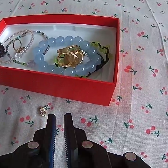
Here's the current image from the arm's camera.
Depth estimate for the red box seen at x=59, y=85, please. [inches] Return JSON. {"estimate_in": 5.6}
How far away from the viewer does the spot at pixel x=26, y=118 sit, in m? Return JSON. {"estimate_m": 0.164}
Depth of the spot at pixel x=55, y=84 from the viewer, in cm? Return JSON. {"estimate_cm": 14.1}
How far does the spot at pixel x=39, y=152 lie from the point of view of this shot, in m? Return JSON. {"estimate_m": 0.073}
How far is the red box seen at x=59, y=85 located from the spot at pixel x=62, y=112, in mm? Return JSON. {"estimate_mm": 40}
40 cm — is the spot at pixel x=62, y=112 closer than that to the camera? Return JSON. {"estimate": true}
